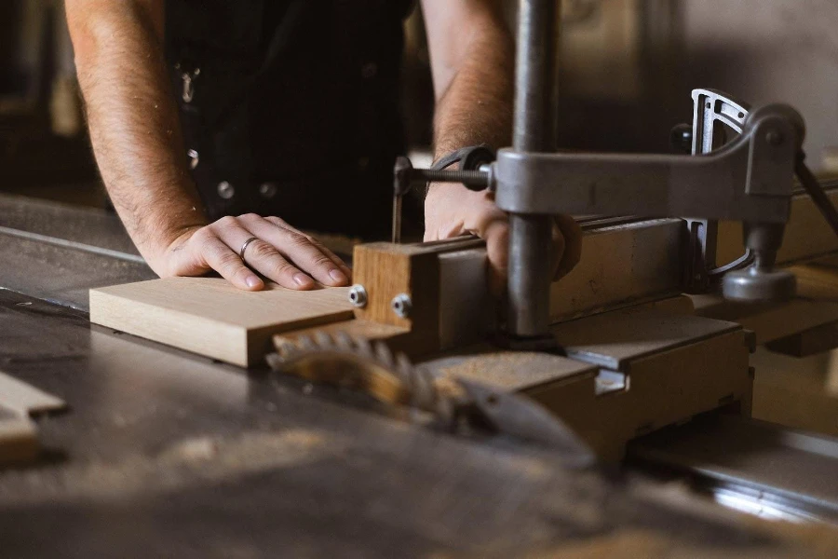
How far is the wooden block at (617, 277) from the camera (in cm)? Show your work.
Endpoints: (551, 285), (683, 251)
Physical span ≈ 12.7 cm
Apparent span = √((683 − 551)² + (285 − 251)²) = 136 px
Focal length ≈ 2000 px
Depth = focal length × physical span ÷ apparent span = 2000 × 12.7 ÷ 136 = 186.8 cm
